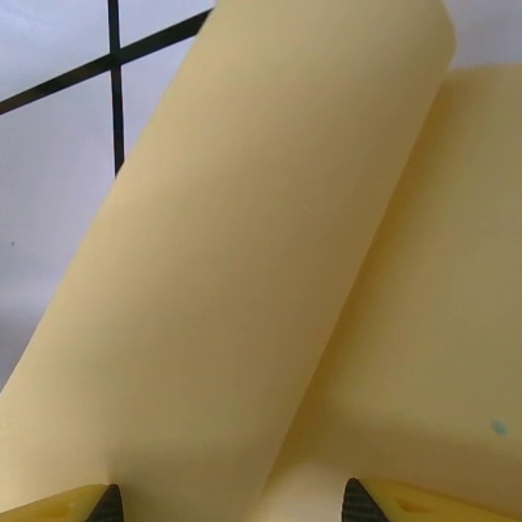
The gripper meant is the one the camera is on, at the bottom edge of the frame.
What is the distance that the fingertips are from the yellow paper sheet at x=161, y=379? In centimeters, please. Number only. 2.7
